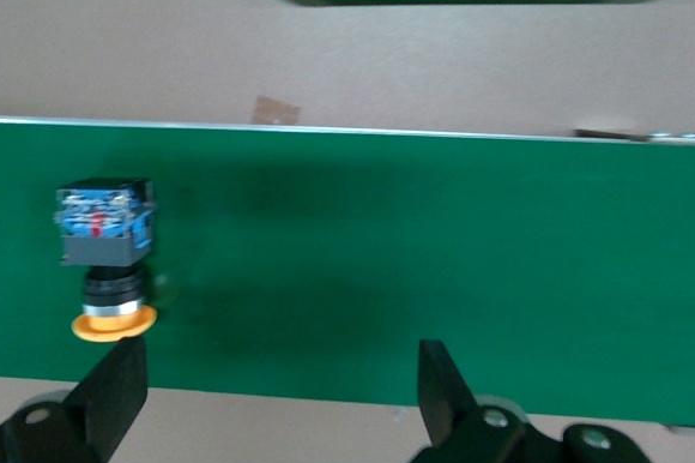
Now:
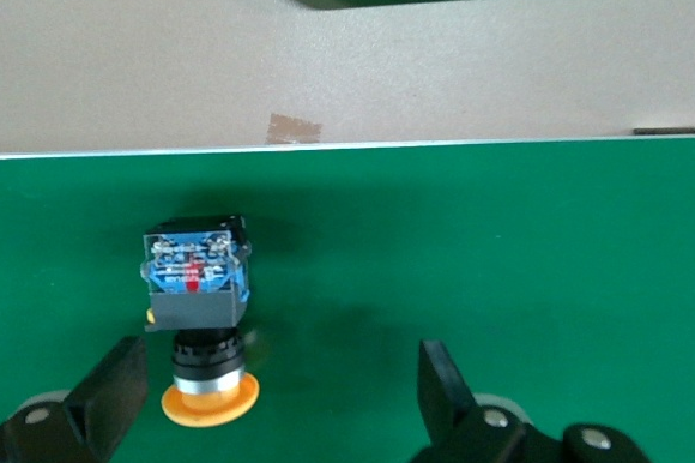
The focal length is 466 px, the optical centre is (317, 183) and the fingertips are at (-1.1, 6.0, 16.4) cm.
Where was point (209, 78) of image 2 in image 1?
[204, 61]
